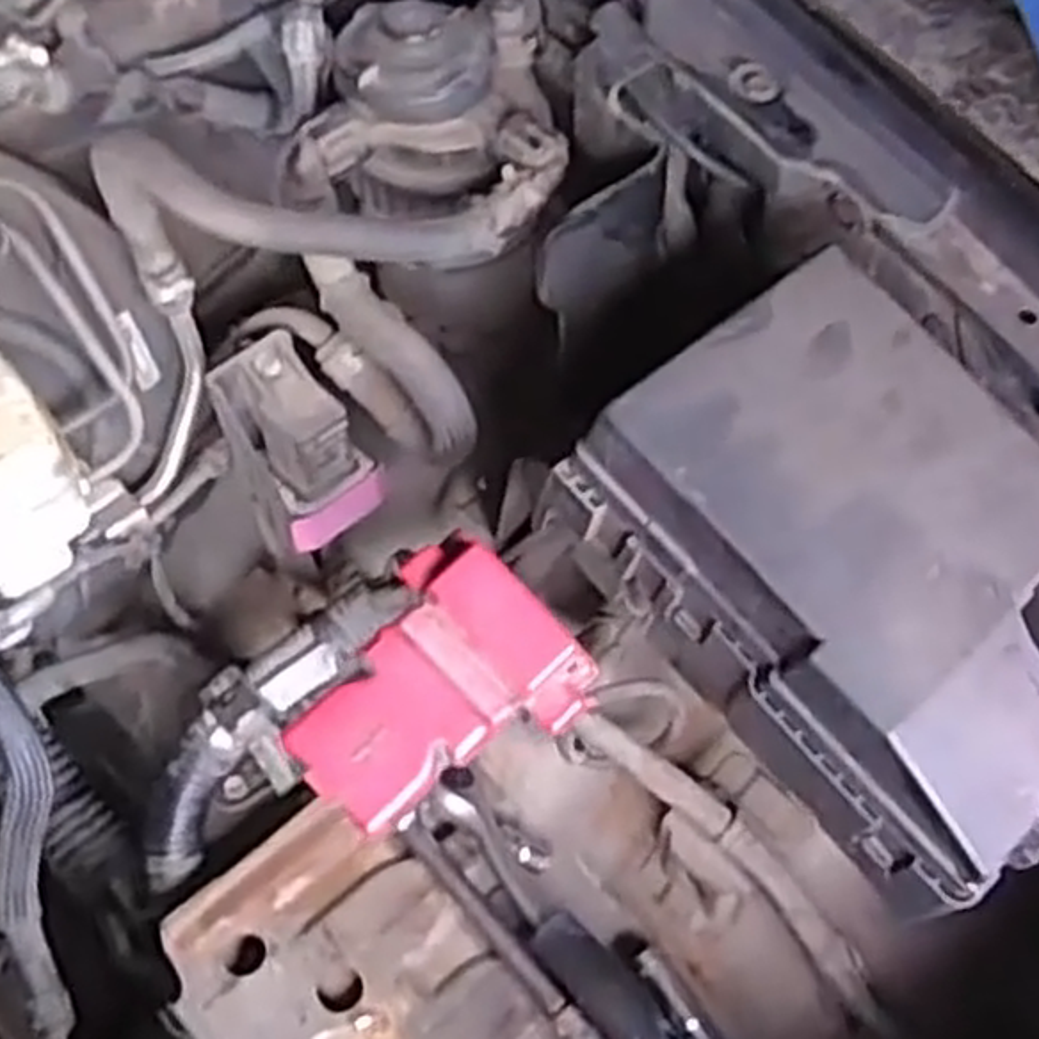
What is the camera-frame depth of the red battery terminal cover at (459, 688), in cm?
44.7
